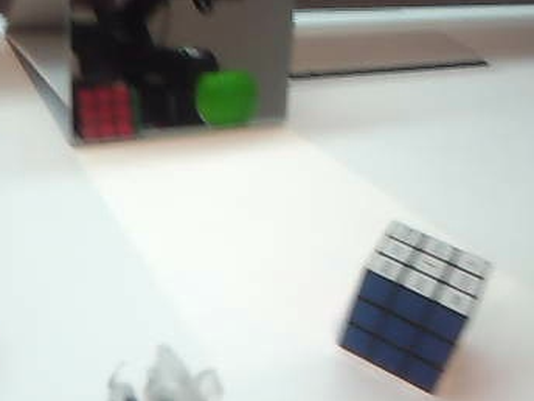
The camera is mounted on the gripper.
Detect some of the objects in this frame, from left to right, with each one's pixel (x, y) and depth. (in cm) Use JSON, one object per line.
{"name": "rubik's cube", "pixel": [101, 111], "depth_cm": 53.2}
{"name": "rubik's cube", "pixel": [409, 314], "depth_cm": 36.3}

